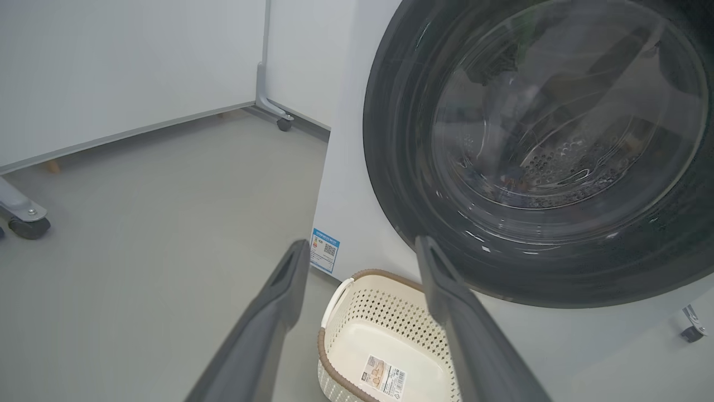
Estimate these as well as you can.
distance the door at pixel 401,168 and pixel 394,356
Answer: around 37.6 centimetres
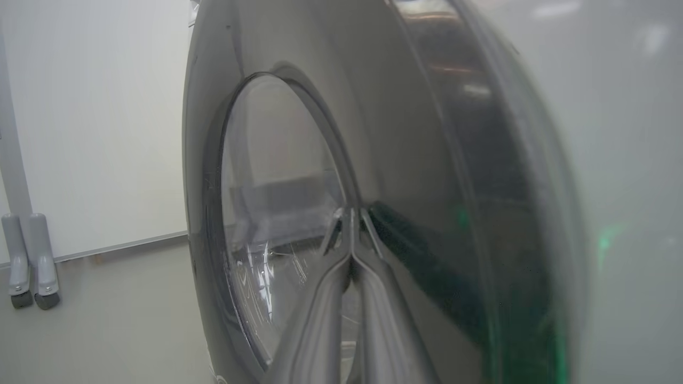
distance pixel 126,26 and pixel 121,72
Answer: around 13.8 centimetres
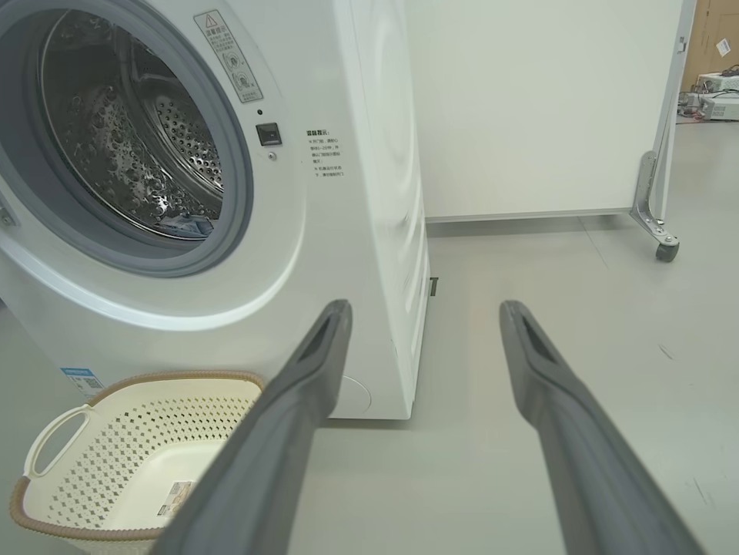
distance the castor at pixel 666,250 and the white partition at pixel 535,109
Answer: around 49.2 centimetres
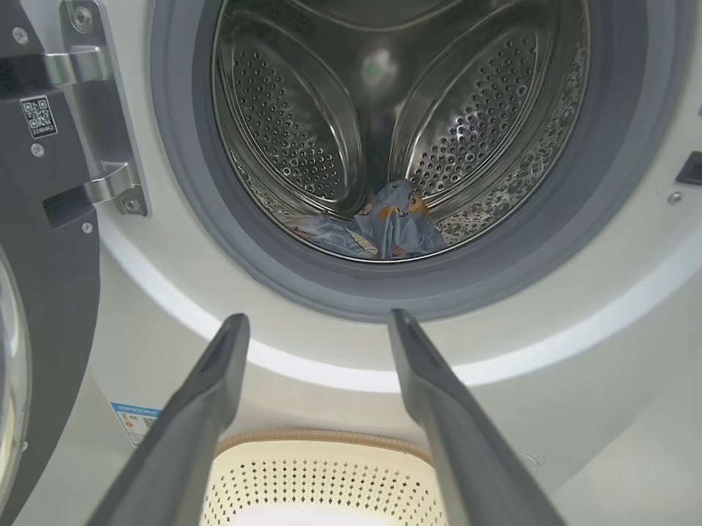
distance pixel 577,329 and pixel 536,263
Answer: around 8.7 centimetres
